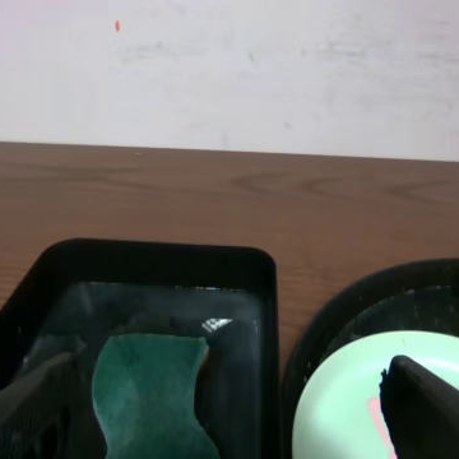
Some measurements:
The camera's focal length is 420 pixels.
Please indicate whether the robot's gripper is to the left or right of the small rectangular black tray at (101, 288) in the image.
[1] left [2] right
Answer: [2]
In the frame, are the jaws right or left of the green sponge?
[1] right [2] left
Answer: [1]
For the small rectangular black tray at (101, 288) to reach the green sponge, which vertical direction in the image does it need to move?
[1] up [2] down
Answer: [2]
